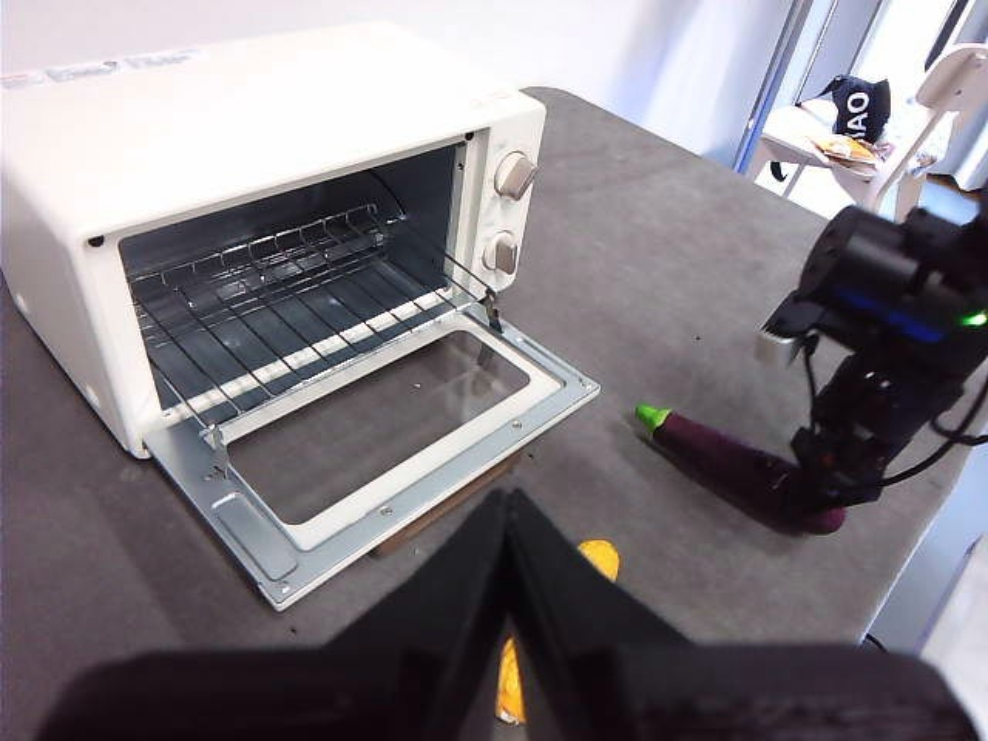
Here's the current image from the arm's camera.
For a straight-on approach to the oven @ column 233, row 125, shift the end effector 17.6 centimeters left and 6.0 centimeters up.
Taken left-right from the claw, the dark purple eggplant is located 16.8 centimeters right.
To be level with the oven, the gripper must still advance 37.7 centimeters.
